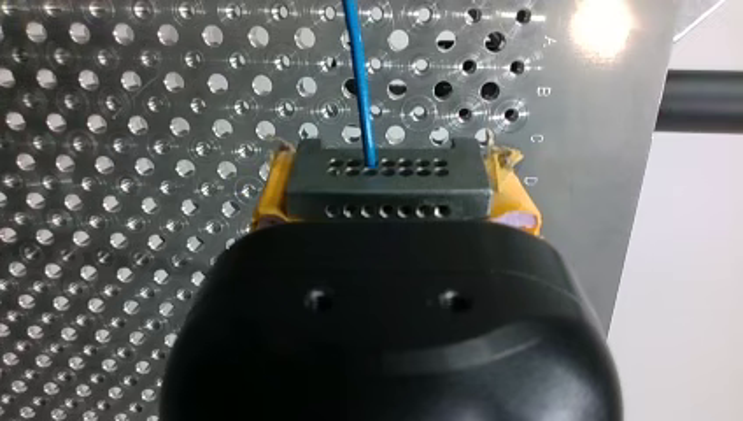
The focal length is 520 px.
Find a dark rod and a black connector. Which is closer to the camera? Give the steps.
Dark rod: pixel (701, 99), depth ~ 25.2 cm
Black connector: pixel (386, 181), depth ~ 11.3 cm
Depths: 11.3 < 25.2
Closer to the camera: black connector
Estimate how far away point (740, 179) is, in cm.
26.8
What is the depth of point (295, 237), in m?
0.082
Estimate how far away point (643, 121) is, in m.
0.230
